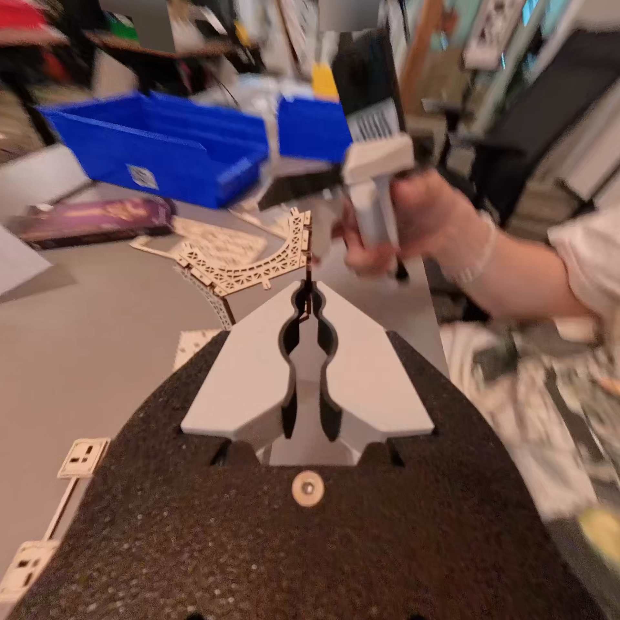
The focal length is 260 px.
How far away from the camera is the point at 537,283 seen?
0.274 m

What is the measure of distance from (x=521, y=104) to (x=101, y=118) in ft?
4.794

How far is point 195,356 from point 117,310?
266mm

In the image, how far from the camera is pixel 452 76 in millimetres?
4000

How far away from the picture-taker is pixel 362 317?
104 mm

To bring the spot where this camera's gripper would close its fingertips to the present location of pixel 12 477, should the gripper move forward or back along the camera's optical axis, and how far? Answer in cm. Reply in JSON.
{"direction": "forward", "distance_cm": 2.9}

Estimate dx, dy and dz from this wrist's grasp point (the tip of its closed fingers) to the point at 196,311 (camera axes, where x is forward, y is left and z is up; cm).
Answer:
(14.3, 12.9, -1.6)

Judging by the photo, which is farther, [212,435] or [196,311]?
[196,311]

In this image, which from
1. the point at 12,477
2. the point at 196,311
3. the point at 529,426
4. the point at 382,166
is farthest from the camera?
the point at 196,311

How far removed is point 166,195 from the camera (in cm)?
45.4

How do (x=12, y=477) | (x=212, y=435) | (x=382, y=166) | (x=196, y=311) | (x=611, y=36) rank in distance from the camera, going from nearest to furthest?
(x=212, y=435), (x=382, y=166), (x=12, y=477), (x=196, y=311), (x=611, y=36)

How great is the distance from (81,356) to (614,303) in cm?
50.7

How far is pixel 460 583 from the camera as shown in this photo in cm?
3.9

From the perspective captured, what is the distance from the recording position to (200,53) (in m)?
2.846

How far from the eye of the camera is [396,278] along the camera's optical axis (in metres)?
0.351

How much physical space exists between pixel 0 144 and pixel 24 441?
3.407 metres

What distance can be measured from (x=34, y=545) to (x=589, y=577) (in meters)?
0.351

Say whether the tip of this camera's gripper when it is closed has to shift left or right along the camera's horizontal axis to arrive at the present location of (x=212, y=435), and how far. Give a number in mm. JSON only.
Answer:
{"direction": "left", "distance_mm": 24}

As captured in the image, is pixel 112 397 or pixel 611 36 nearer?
pixel 112 397

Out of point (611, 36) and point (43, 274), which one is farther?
point (611, 36)

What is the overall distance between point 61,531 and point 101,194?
18.97 inches

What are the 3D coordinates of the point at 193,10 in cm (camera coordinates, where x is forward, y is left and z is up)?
(291.4, 130.4, 335.5)

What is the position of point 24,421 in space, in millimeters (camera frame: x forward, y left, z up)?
(206, 226, -88)

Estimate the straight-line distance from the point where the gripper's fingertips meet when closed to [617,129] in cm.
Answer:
398.4

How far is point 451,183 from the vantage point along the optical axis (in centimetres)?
119.7

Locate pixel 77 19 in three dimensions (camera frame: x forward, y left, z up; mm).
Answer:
(2370, 2123, 2646)

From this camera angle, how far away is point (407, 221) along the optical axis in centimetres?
21.9
